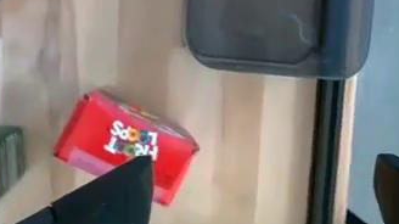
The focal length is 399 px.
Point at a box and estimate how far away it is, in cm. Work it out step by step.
Pixel: (125, 149)
Endpoints: (68, 119), (187, 174)
Size in the image = √((187 − 68)² + (174 − 119)²) = 131 px
Real size ≈ 7.2 cm
Depth = focal length × real size / size in the image = 399 × 7.2 / 131 = 21.9 cm
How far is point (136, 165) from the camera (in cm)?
9.8
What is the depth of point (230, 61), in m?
0.357
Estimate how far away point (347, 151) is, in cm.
38.5
